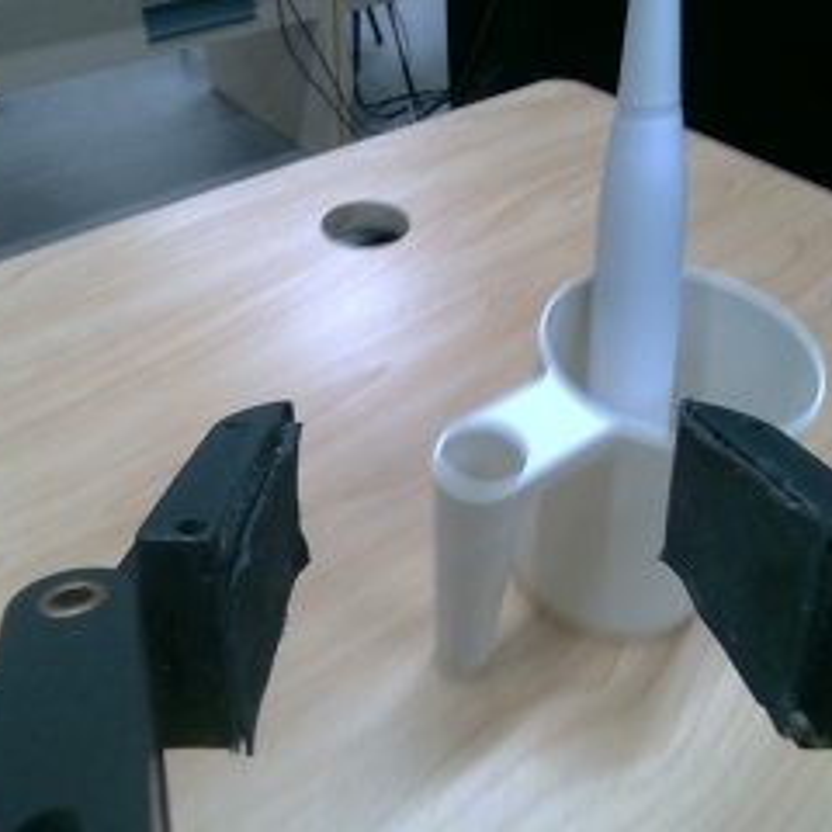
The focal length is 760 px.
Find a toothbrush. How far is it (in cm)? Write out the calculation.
Position in the image: (643, 188)
Edge pixels: (601, 213), (684, 219)
Size in the image = √((684 − 601)² + (219 − 213)²) = 83 px
True size ≈ 2.0 cm
Distance from the camera = focal length × true size ÷ size in the image = 760 × 2.0 ÷ 83 = 18.3 cm
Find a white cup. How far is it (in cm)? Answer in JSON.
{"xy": [549, 469], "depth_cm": 17.4}
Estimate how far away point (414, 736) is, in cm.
22.3
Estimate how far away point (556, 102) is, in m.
0.537
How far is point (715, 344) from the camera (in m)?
0.229
